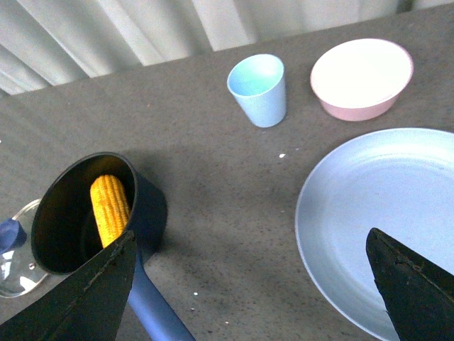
1. Seen from the camera, to align the gripper with the corn, should I move the gripper right or left?
left
2. Relative to the corn, is a rightward gripper move in the camera view a move away from or toward it?
away from
3. Which of the corn or the cup sits with a smaller gap to the image's upper border?
the cup
